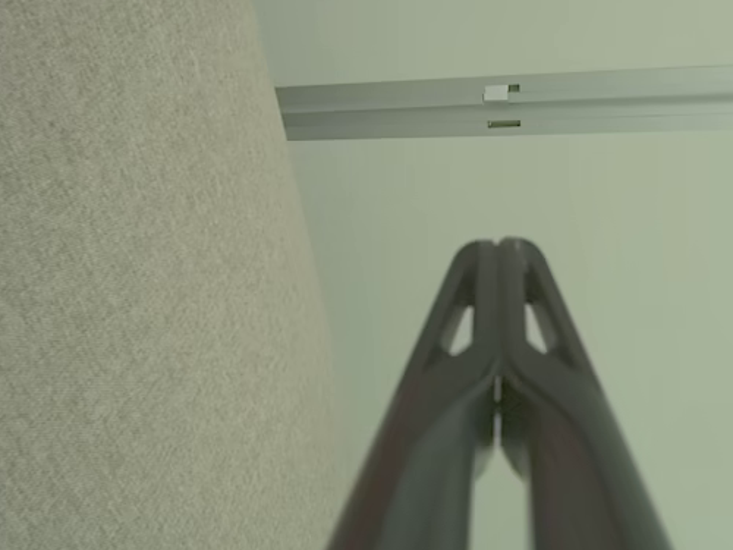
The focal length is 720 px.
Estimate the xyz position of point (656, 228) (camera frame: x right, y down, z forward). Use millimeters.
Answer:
(293, -47, 691)

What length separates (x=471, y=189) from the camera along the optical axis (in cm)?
71.1

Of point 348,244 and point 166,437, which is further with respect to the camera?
point 348,244

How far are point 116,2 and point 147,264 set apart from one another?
0.090 m

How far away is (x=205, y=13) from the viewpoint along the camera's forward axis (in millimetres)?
314

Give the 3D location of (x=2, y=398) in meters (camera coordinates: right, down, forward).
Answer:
(-0.093, 0.031, 0.201)

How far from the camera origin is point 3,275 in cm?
20.1

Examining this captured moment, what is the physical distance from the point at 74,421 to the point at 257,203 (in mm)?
160

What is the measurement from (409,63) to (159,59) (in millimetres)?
412

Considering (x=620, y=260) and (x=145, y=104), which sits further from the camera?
(x=620, y=260)

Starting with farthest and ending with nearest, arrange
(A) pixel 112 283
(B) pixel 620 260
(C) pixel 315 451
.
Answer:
(B) pixel 620 260
(C) pixel 315 451
(A) pixel 112 283

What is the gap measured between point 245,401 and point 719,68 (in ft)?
1.616

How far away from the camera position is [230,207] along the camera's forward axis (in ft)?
1.092

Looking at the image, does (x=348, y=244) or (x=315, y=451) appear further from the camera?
(x=348, y=244)

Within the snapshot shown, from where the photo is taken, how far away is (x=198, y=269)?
0.304 m

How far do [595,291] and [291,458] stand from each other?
0.462 m

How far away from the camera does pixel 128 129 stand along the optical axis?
25.5 centimetres

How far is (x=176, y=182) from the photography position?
0.286 metres

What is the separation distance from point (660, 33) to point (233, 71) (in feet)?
1.329

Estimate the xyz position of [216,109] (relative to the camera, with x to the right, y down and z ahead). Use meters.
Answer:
(-0.064, -0.073, 0.321)

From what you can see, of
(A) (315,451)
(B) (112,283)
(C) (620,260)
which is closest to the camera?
(B) (112,283)

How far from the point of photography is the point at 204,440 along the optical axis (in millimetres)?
304

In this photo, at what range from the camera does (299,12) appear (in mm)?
653
